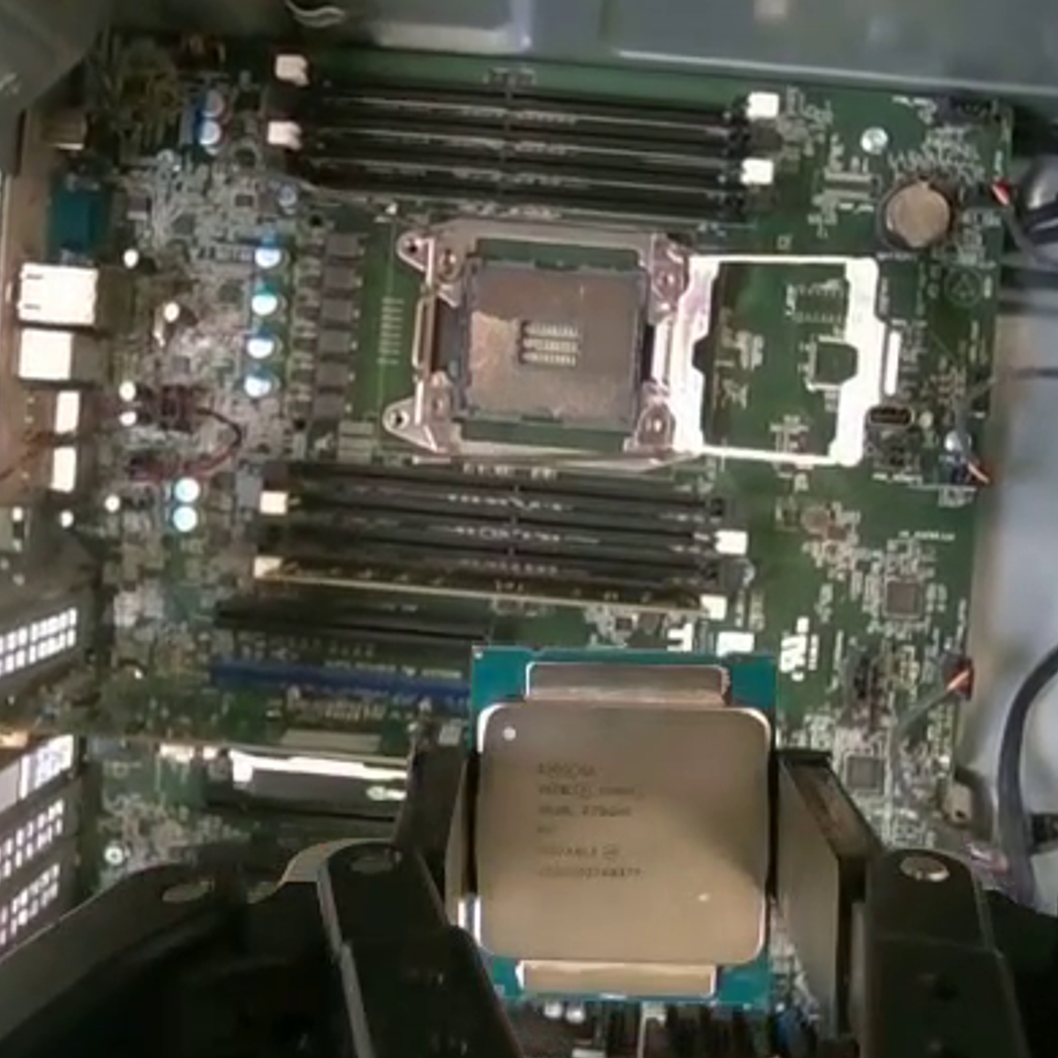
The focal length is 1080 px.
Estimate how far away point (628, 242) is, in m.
0.346
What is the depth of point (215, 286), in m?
0.348
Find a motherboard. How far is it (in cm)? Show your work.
Location: (546, 354)
Edges: (95, 453), (978, 508)
Size in the image = √((978 − 95)² + (508 − 453)²) = 885 px
Actual size ≈ 28.8 cm
Distance = focal length × actual size ÷ size in the image = 1080 × 28.8 ÷ 885 = 35.1 cm
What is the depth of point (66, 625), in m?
0.334
